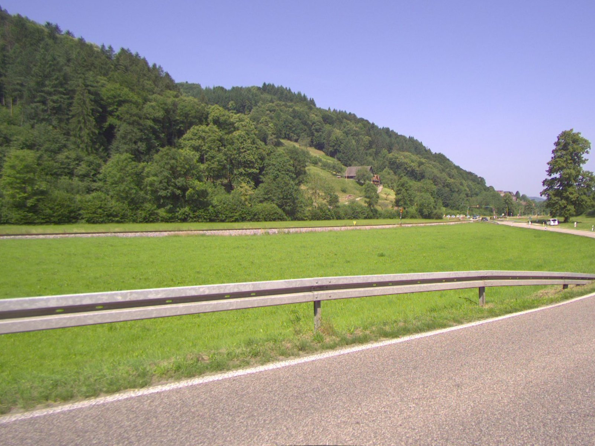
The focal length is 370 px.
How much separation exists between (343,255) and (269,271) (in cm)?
920

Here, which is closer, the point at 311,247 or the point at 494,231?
the point at 311,247

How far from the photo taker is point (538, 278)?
8397 millimetres

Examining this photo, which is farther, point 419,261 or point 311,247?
point 311,247

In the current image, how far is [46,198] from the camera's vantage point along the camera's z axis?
75.2 metres

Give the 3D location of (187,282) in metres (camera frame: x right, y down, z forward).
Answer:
(-6.01, 3.14, 20.64)

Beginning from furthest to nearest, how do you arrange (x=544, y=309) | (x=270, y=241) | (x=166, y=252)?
(x=270, y=241) → (x=166, y=252) → (x=544, y=309)

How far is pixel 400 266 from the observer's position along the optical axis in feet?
81.8

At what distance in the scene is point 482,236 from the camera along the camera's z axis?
2059 inches

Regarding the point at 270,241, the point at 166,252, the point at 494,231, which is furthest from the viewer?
the point at 494,231

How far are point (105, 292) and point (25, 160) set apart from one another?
7057 cm

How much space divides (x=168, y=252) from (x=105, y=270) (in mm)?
8370

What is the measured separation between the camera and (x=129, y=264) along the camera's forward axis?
81.9 ft

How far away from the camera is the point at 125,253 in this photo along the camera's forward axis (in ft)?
98.5

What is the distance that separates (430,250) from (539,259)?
32.5 feet

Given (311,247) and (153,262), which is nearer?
(153,262)

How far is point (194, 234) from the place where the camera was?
2017 inches

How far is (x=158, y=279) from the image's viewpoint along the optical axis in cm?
2080

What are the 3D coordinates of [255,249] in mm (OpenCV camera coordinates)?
(-3815, 2393, 34381)

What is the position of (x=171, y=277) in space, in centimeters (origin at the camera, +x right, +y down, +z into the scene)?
(-696, 295, 2103)

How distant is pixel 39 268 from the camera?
2300 cm

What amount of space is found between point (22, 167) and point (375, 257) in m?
75.6

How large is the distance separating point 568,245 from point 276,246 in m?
30.5
